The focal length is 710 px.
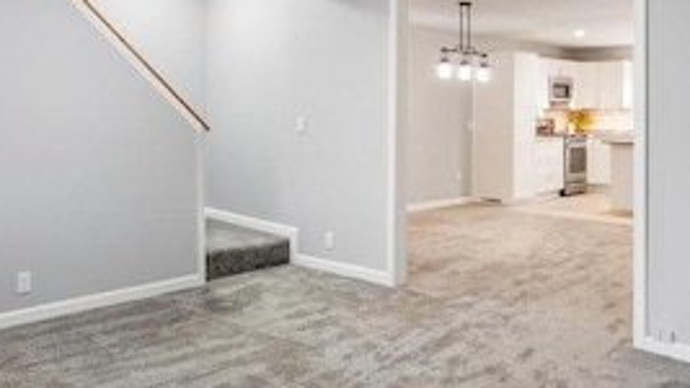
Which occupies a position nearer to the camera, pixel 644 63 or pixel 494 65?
pixel 644 63

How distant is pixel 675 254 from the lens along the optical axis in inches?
150

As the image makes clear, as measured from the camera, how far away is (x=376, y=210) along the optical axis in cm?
524

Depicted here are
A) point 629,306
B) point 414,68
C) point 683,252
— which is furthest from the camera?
point 414,68

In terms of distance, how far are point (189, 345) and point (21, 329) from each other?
1066 millimetres

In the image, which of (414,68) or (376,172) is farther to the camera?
(414,68)

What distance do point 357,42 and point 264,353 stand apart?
2.45 m

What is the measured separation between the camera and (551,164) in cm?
1027

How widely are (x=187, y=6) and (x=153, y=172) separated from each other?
1923 millimetres

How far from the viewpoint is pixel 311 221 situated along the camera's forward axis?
571 cm

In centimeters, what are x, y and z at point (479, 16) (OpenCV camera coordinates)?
(150, -201, 792)

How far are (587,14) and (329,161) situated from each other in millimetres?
3833

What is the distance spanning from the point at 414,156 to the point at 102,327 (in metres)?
5.45

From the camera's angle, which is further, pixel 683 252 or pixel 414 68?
pixel 414 68

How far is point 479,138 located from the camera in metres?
9.72

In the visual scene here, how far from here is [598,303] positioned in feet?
15.9

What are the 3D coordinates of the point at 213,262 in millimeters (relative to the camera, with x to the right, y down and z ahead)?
(-977, 483, 5288)

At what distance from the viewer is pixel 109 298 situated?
4663mm

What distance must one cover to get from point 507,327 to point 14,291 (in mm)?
2916

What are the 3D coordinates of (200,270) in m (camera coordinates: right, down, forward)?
(-1.05, 0.53, 5.16)

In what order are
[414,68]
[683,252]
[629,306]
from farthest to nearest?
[414,68] → [629,306] → [683,252]

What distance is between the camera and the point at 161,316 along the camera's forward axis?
4429 millimetres

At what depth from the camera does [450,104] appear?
9515 millimetres
